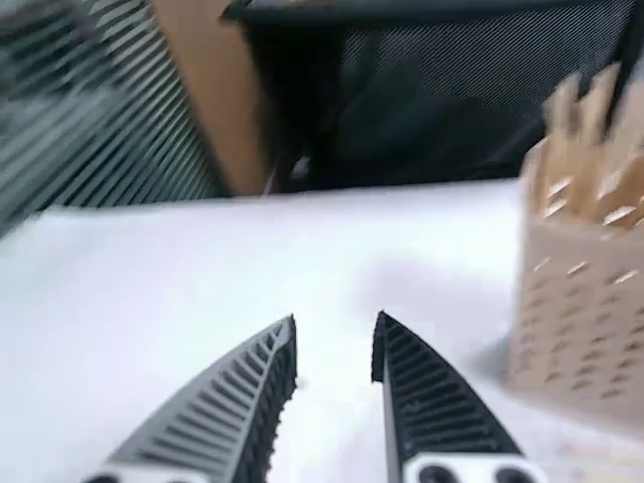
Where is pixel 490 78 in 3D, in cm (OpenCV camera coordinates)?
(18.8, -16.6, 48.6)

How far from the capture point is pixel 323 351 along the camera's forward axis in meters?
0.324

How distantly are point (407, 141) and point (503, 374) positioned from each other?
0.347 metres

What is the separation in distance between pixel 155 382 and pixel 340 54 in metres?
0.378

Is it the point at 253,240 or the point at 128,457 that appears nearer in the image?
the point at 128,457

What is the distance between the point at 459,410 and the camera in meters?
0.089

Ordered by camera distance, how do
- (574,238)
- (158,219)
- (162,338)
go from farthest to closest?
1. (158,219)
2. (162,338)
3. (574,238)

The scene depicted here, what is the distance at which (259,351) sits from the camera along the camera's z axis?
112 mm

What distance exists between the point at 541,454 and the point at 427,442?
22.3 cm

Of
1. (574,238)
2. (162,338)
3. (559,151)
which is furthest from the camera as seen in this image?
(162,338)

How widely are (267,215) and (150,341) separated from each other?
157mm

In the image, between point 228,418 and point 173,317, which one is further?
point 173,317

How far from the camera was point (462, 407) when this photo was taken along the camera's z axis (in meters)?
0.089

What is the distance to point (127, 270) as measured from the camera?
416 mm

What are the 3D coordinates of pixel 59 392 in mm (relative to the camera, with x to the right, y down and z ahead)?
(-184, 114, 334)

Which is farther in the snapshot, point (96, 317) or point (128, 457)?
point (96, 317)

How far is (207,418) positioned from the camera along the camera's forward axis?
0.087 meters

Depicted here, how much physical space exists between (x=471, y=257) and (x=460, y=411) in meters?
0.296

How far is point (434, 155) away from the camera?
0.581m

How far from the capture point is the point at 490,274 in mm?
352

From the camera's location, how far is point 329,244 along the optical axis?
40.1cm

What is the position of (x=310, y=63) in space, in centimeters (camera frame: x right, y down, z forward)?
(-0.2, -19.7, 52.4)

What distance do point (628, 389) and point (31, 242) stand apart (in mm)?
510
